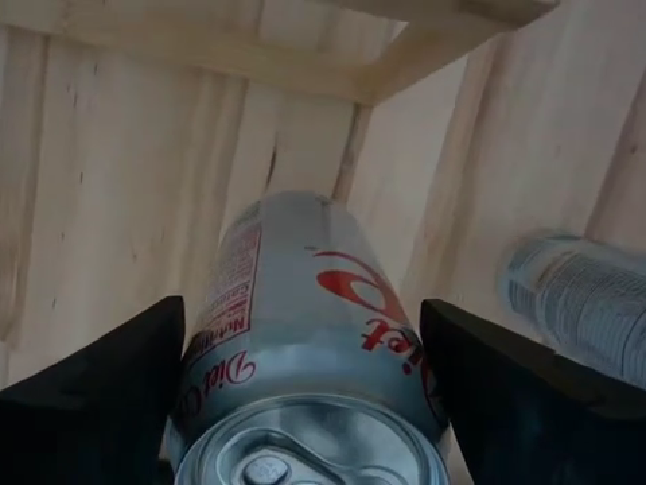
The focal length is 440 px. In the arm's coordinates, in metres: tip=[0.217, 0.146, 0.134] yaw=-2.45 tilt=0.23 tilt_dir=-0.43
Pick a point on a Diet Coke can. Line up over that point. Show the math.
Diet Coke can: pixel (299, 349)
Where the gripper would land: (315, 322)
Gap right in the picture ≈ -0.003 m
Gap up in the picture ≈ 0.001 m
Picture right, in the arm's axes = (cos(yaw), sin(yaw)) = (cos(-2.45), sin(-2.45)) = (-0.770, -0.638)
Picture up, in the arm's axes = (-sin(yaw), cos(yaw)) = (0.638, -0.770)
Move = gap right · picture right + gap up · picture up = -0.003 · (-0.770, -0.638) + 0.001 · (0.638, -0.770) = (0.003, 0.001) m
New position = tip + move = (0.217, 0.146) + (0.003, 0.001) = (0.220, 0.147) m
Length of the move = √(0.003² + 0.001²) = 0.003 m
Lined up before moving (within 0.02 m)? 0.003 < 0.02, so yes
